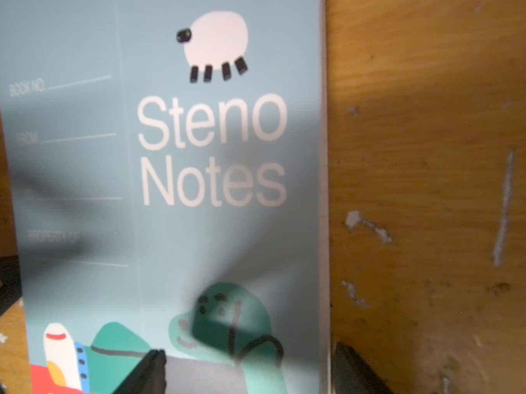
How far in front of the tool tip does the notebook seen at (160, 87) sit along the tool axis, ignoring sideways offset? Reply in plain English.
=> Moving straight along its axis, the tool tip reaches the level of the notebook seen at (160, 87) after 4.7 cm.
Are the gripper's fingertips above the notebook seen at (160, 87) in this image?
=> No.
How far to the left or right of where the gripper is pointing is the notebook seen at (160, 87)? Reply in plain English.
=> Centering the tool tip on the notebook seen at (160, 87) calls for a sideways translation of 3.2 cm to the left.
